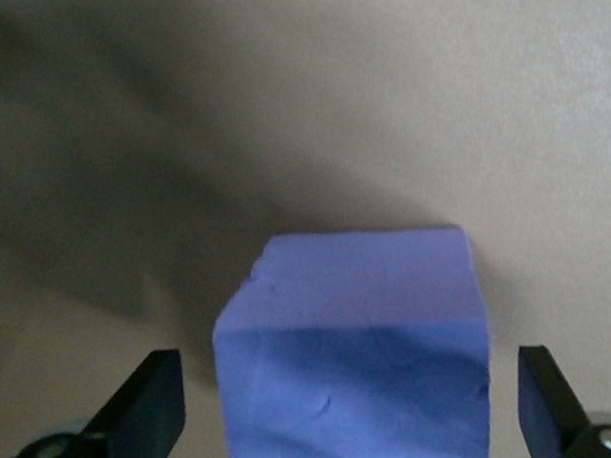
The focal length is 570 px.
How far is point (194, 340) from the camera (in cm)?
18.3
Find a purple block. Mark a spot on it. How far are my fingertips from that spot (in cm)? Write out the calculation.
Where the fingertips would meet: at (351, 355), depth ~ 16.4 cm
Purple block: at (353, 343), depth ~ 11.9 cm
Ahead = object depth - fingertip depth = 11.9 - 16.4 = -4.5 cm
Right of the fingertips ~ 0.3 cm
Down from the fingertips ~ -1.9 cm
Total distance = sqrt(ahead**2 + right**2 + down**2) = sqrt((-4.5)**2 + 0.3**2 + (-1.9)**2) = 4.9 cm
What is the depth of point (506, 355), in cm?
18.3
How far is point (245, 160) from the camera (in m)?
0.17
